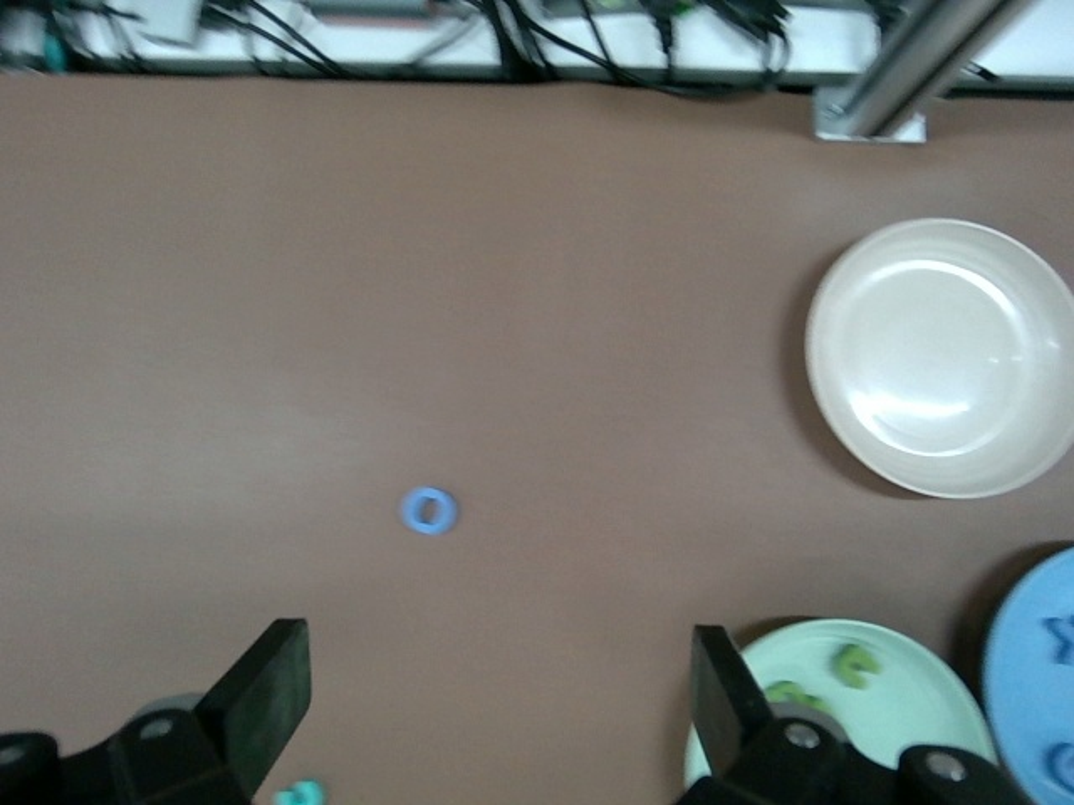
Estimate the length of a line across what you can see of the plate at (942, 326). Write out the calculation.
Real span ~ 19.8 cm
Edge pixels: (939, 220), (939, 495)
Span in pixels = 495 - 220 = 275 px
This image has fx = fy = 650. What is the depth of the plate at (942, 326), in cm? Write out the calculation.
Depth = focal length * real span / span in pixels = 650 * 19.8 / 275 = 46.8 cm
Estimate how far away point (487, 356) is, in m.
0.468
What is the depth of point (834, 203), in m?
0.486
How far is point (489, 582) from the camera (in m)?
0.450
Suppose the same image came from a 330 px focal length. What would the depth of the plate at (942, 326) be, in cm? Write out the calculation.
Depth = focal length * real span / span in pixels = 330 * 19.8 / 275 = 23.8 cm
